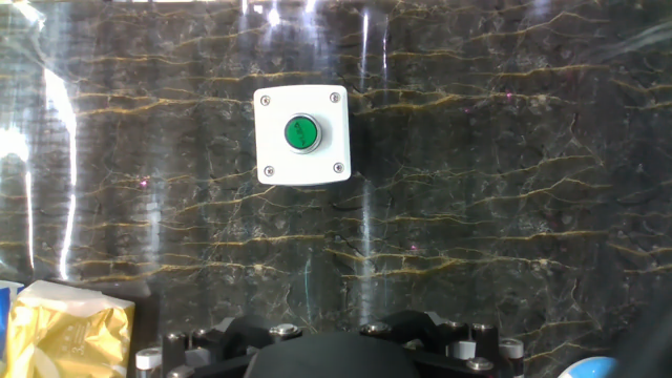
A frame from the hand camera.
Comparing how far the green push button located at 302,133 and the surface at 2,155 are from the camera, the farther is the surface at 2,155.
The distance from the green push button located at 302,133 to the surface at 20,354 is 283 millimetres.
In camera coordinates, the surface at 191,132 has a depth of 420 millimetres.
As far as I can tell, the surface at 621,92 is 426 millimetres from the camera.
Relative to the camera, the surface at 510,301 sits at a depth of 423 millimetres.
The depth of the surface at 20,354 is 372 millimetres.
From the lens, the surface at 612,303 is about 426 millimetres away.
The 3D distance between the surface at 510,301 and the surface at 617,229 comes to 116 millimetres.
